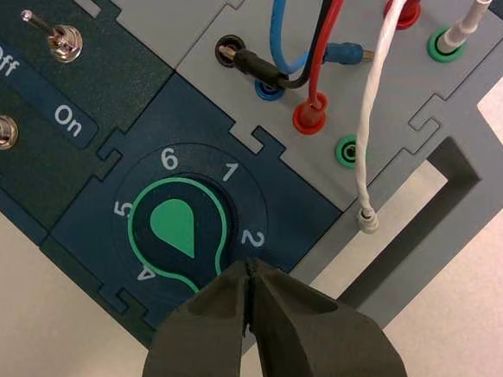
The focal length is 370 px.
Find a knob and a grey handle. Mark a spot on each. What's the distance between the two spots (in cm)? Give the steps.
Knob: at (177, 228), depth ≈ 15.1 cm
Grey handle: at (467, 185), depth ≈ 15.6 cm
Offset across the image ≈ 12.4 cm
Depth offset = 15.6 − 15.1 = 0.5 cm
Distance = √(offset across the image² + depth offset²) = √(12.4² + 0.5²) = 12.4 cm
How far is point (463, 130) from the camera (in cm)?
15.0
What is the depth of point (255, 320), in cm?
12.3
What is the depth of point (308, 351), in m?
0.073
